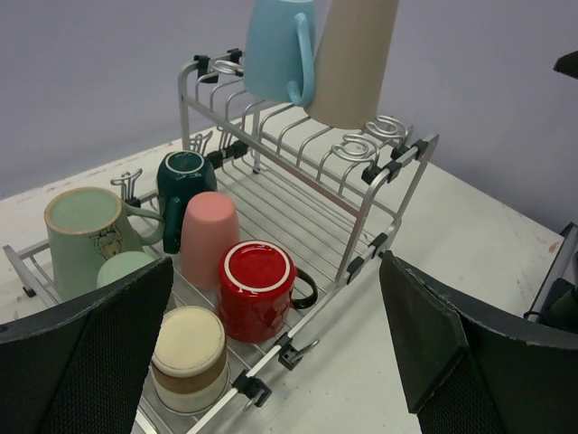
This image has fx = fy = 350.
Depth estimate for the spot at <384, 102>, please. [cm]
91.0
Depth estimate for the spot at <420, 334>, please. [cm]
10.1
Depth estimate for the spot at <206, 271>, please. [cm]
42.3
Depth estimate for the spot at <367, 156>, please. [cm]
35.0
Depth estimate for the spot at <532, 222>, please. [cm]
72.4
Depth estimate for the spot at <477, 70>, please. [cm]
73.0
